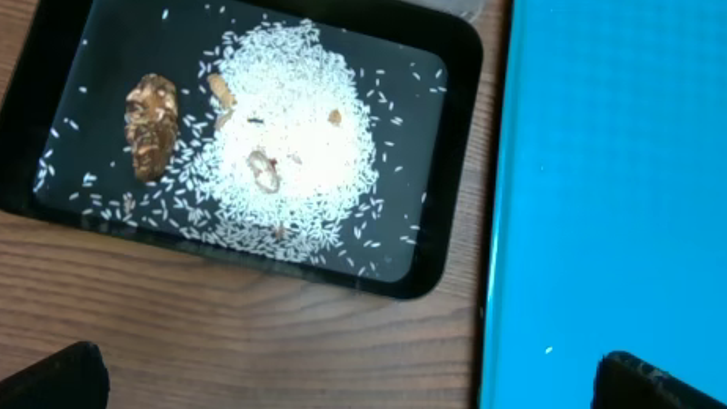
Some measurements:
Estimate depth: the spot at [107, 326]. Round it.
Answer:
Somewhere near 12 in.
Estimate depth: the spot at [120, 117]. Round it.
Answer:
Somewhere near 13 in.
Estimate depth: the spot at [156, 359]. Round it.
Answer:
Somewhere near 12 in.
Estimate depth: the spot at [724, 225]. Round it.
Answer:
Somewhere near 15 in.
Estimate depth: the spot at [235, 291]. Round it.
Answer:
Somewhere near 13 in.
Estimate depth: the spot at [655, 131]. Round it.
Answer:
Somewhere near 15 in.
